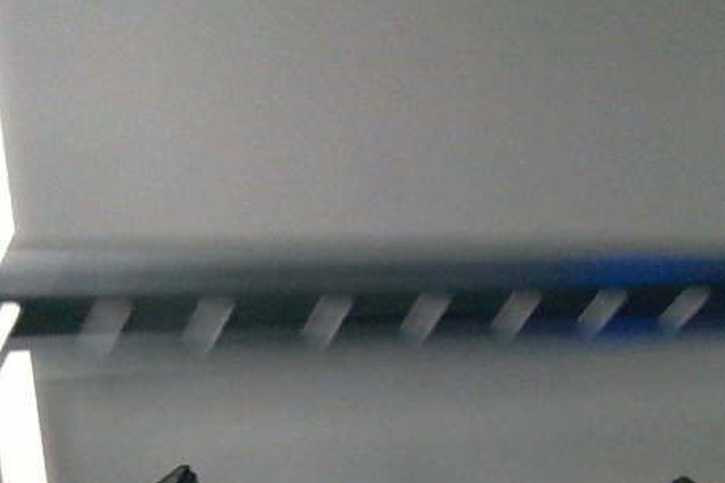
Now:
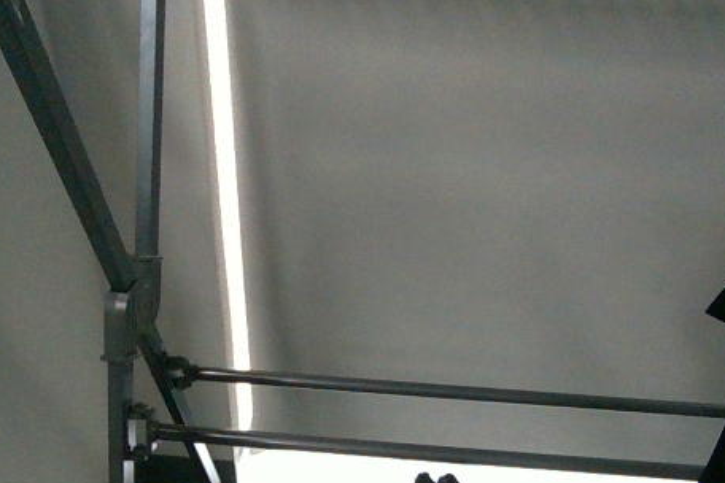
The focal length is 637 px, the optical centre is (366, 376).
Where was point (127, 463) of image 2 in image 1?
out of view
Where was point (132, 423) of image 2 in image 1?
out of view
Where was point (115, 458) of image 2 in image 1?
out of view
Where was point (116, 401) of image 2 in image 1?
out of view
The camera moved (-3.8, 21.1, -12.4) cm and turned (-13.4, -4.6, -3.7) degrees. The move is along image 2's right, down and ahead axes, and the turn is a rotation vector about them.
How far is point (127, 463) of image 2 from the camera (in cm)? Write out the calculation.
In image 1: out of view, so can't triangulate
Depth ≈ 100.0 cm
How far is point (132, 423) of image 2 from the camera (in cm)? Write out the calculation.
In image 1: out of view, so can't triangulate
Depth ≈ 98.8 cm
